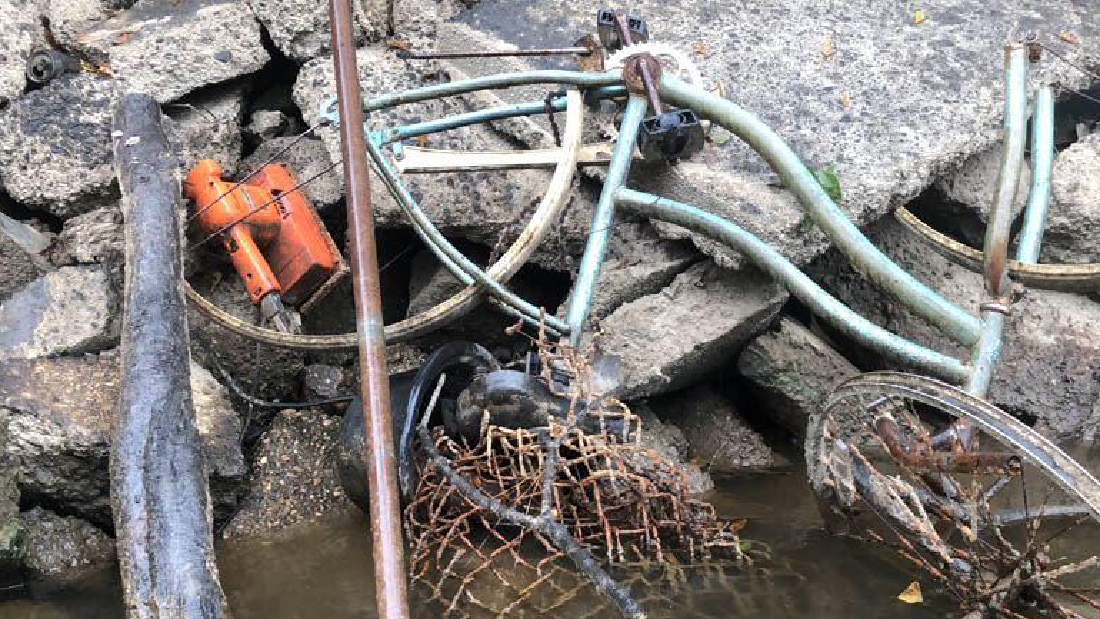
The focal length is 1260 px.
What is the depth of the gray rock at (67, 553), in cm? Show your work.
Opposite edges: (20, 547), (115, 548)
Physical size: about 26.3 cm
Size in pixels = sqrt((115 - 20)^2 + (548 - 547)^2) = 95 px
Distance from the camera = focal length * physical size / size in pixels = 1260 * 26.3 / 95 = 348.8 cm
